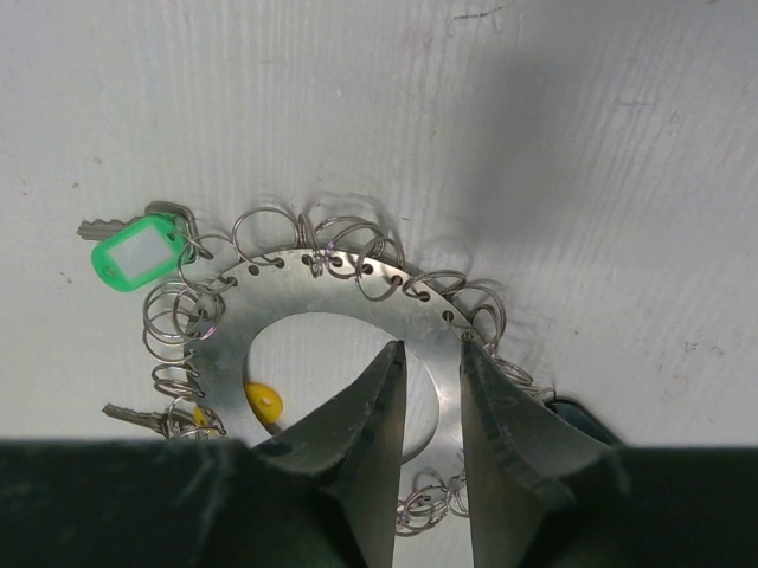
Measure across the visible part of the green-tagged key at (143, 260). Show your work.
True size ≈ 2.3 cm
Endpoints: (126, 227), (154, 279)
Size in pixels = √((154 − 126)² + (279 − 227)²) = 59 px
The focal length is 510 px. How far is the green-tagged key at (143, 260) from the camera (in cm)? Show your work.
Depth = focal length × true size ÷ size in pixels = 510 × 2.3 ÷ 59 = 19.9 cm
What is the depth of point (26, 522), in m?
0.030
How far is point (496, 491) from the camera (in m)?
0.062
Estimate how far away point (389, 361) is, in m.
0.121
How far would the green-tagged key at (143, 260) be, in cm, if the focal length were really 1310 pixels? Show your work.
Depth = focal length × true size ÷ size in pixels = 1310 × 2.3 ÷ 59 = 51.1 cm
